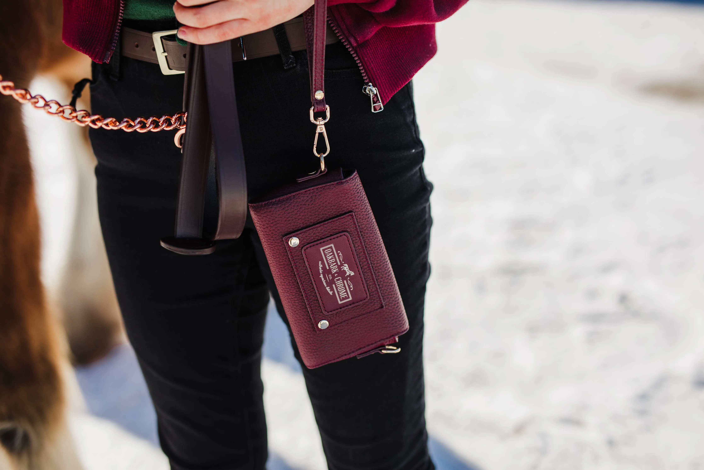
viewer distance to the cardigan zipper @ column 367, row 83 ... 76.7 cm
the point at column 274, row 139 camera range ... 77.8 cm
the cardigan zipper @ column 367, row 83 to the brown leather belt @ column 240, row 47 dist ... 13.5 cm
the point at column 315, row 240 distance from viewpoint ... 78.0 cm
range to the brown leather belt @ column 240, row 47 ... 74.6 cm
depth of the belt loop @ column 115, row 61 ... 79.9 cm
